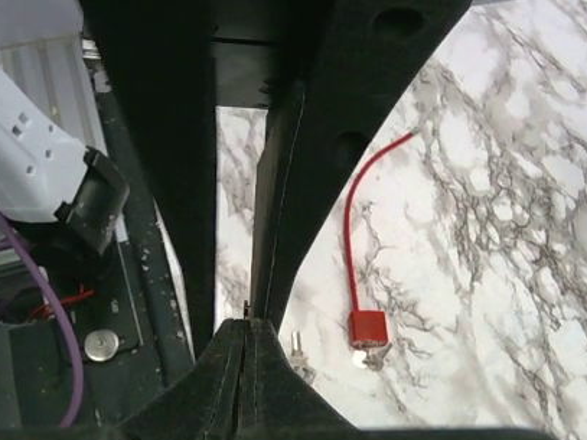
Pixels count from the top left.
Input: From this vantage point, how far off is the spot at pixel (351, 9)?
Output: 8.9 centimeters
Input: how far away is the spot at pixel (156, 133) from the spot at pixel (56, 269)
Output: 40.5 centimeters
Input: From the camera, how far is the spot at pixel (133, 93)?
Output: 10.2 centimeters
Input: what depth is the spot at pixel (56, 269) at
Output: 47.2 centimeters
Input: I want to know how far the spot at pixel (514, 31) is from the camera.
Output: 75.7 centimeters
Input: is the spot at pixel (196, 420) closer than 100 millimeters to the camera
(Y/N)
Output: Y
